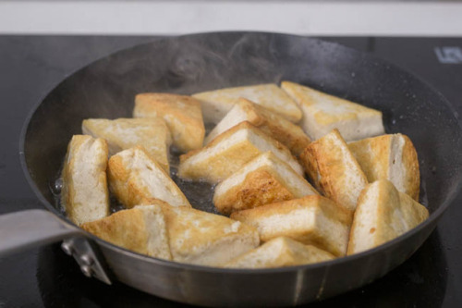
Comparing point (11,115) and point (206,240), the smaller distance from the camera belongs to point (206,240).
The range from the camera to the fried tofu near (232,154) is 50.1 cm.
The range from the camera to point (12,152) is 56.2 cm.
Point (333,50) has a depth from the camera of 59.6 cm.
